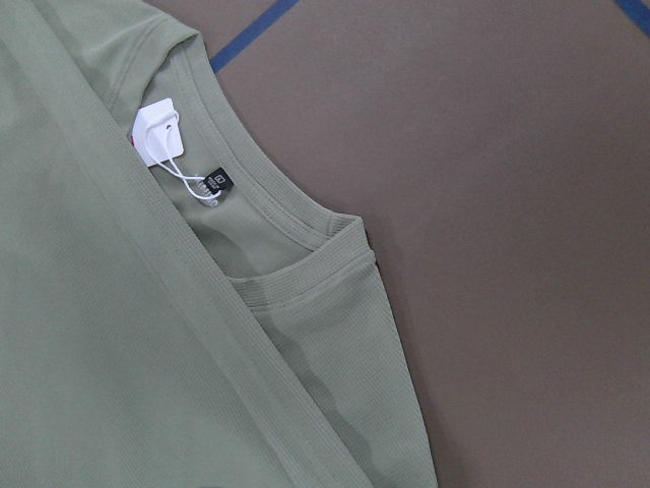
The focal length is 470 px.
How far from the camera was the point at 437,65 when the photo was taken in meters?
0.27

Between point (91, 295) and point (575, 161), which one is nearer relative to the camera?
point (575, 161)

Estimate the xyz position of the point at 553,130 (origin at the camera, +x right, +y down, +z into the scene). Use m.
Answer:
(0.122, -0.060, 0.253)

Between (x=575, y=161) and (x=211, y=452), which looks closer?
(x=575, y=161)

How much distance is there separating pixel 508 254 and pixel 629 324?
0.224 ft

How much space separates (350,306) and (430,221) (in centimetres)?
6.6

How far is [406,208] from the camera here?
266 millimetres

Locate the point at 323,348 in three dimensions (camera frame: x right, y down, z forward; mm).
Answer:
(-2, 61, 273)

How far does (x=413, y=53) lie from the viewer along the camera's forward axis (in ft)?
0.89

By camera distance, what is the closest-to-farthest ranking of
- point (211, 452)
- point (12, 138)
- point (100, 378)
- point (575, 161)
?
point (575, 161)
point (211, 452)
point (100, 378)
point (12, 138)

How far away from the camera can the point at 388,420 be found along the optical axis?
0.26 meters

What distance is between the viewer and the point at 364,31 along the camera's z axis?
10.93 inches

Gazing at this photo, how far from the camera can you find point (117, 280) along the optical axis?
0.30m

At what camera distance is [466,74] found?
0.26 metres

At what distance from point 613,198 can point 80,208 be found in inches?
12.53

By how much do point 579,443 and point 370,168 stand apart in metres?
0.18

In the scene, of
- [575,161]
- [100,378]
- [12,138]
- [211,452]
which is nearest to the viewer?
[575,161]

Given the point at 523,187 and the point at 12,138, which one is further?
the point at 12,138

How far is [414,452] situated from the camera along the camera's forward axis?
25.7 centimetres

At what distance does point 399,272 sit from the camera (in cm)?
26.6

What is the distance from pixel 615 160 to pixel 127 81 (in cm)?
29.4

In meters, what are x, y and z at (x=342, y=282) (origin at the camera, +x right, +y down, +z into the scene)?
(0.009, 0.023, 0.270)

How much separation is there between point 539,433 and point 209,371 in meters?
0.19
